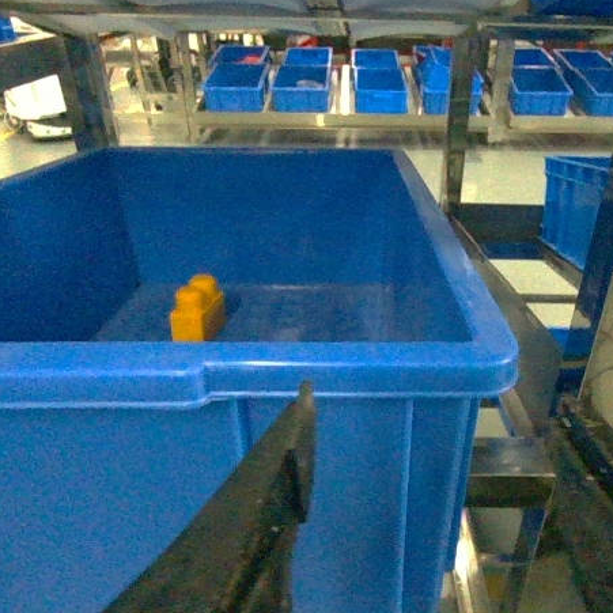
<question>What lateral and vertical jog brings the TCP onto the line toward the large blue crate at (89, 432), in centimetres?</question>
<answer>I'd say 11.5 cm to the left and 7.5 cm down.</answer>
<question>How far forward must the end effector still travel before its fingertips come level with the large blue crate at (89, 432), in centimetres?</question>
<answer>7.5 cm from the fingertips.</answer>
